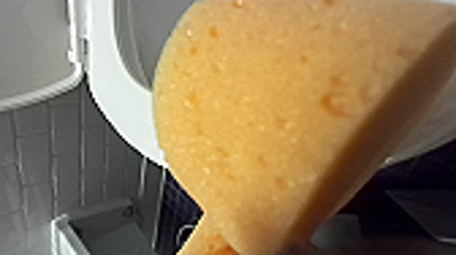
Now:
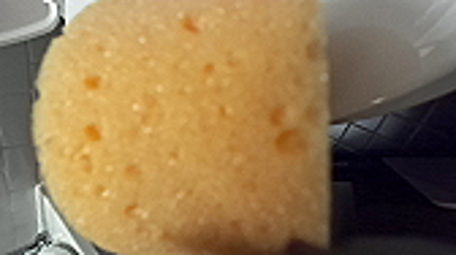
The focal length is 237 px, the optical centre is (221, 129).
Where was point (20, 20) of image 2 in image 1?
[52, 80]
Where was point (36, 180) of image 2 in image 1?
[52, 215]
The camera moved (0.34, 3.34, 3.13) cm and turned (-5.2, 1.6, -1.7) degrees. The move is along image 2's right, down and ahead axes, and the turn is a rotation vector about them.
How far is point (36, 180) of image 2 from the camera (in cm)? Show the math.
Same point in image 1: (52, 215)
Lens distortion: small
With the camera's turn undone = (52, 215) rotated by (5.2, -1.6, 1.7) degrees = (44, 188)
Parallax in x = 44 - 36 = 8 px, too small to triangulate
Estimated depth ≈ 75.4 cm
